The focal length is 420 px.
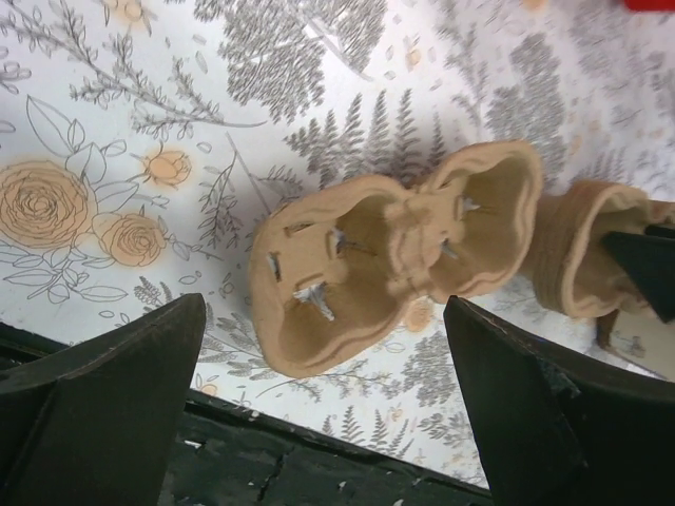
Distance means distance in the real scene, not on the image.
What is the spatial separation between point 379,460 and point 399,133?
0.908ft

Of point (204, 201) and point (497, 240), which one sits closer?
point (204, 201)

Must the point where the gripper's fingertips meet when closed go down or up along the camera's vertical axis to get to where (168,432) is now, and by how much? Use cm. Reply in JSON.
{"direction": "down", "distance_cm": 3.3}

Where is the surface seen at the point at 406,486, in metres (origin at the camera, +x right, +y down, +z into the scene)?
(0.075, 0.223, 0.398)

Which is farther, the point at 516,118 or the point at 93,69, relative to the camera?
the point at 516,118

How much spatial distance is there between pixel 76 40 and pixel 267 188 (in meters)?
0.106

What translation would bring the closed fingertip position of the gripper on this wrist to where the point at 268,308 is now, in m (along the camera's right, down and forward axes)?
(-0.028, 0.007, 0.049)

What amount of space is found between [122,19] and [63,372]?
6.29 inches

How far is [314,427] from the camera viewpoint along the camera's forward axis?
1.003ft

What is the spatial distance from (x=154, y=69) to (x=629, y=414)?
0.675 feet

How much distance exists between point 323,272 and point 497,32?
0.665 feet

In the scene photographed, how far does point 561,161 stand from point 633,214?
0.237 ft

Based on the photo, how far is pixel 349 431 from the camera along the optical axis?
1.073 feet

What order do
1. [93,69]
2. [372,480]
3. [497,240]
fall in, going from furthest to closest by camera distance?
[372,480]
[497,240]
[93,69]

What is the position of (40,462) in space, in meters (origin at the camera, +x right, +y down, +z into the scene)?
(-0.047, 0.033, 0.066)

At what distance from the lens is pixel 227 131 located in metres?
0.210

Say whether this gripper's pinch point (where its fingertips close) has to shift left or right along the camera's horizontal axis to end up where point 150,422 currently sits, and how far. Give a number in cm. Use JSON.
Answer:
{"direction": "left", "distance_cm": 4.5}

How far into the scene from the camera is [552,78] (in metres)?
0.322

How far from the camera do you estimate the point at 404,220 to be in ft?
0.773

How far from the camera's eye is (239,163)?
0.218 metres

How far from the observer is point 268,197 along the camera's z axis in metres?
0.232

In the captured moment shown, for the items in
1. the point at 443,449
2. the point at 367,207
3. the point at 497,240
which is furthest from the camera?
the point at 443,449

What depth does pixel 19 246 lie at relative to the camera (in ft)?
0.587

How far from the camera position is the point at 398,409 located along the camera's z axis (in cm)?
35.0

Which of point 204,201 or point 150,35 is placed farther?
point 204,201

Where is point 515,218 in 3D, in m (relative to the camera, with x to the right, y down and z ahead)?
(0.129, -0.027, 0.287)

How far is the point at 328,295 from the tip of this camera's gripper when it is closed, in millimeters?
113
